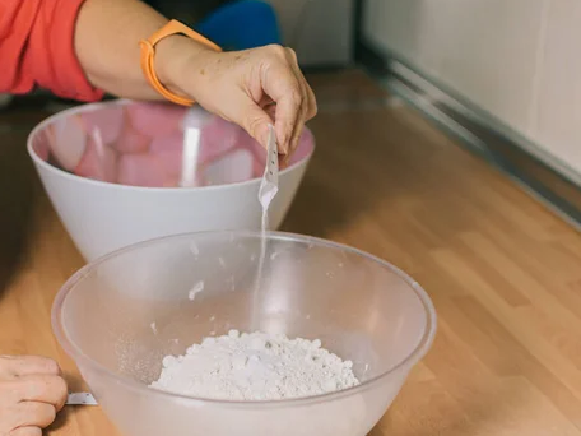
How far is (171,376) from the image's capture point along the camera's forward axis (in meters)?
0.80

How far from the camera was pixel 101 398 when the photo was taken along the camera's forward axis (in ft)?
2.28

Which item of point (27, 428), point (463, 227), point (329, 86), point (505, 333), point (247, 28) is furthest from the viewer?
point (329, 86)

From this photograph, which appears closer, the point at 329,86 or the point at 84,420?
the point at 84,420

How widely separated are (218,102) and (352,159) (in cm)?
49

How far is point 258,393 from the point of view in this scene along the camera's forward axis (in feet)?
2.39

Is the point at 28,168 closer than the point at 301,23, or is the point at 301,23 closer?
the point at 28,168

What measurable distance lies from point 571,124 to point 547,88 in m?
0.07

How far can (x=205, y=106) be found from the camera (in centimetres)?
96

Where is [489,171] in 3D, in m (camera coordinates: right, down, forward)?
(0.28, -0.07, 1.36)

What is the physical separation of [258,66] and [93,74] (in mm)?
287

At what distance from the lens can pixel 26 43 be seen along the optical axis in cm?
106

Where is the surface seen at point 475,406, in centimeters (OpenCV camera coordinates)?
(16, 17, 84)

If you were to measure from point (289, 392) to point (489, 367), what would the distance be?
0.25m

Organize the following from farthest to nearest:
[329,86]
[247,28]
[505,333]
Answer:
[329,86] → [247,28] → [505,333]

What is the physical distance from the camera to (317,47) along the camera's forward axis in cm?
176

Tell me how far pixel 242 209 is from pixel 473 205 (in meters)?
0.42

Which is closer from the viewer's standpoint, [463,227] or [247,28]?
[463,227]

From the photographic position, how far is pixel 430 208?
4.08 ft

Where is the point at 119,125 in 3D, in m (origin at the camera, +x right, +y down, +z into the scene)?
(-0.21, -0.11, 1.16)

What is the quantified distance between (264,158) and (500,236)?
0.31 m

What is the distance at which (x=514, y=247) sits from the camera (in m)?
1.14

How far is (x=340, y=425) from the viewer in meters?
0.67
